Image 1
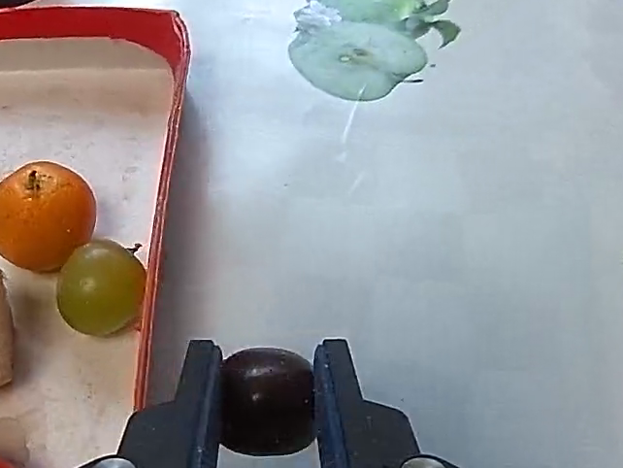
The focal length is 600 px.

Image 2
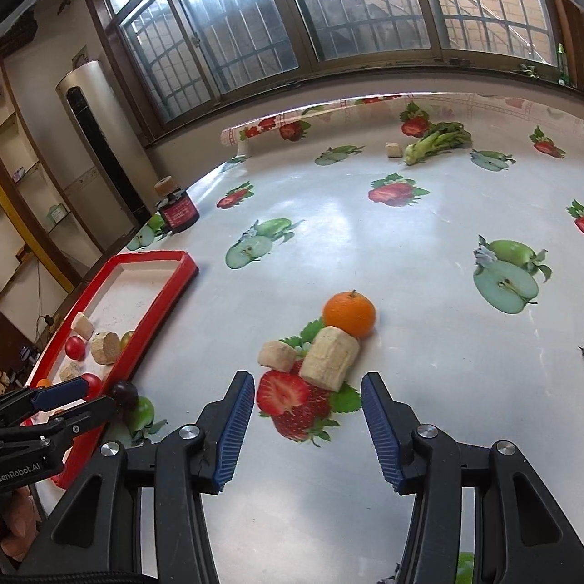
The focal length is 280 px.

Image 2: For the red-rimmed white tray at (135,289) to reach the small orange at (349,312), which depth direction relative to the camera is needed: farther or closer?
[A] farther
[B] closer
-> B
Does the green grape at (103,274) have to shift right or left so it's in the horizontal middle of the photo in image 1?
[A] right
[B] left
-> A
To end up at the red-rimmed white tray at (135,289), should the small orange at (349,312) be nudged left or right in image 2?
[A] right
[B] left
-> B
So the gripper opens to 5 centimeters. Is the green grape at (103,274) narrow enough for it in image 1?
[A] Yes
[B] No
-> A
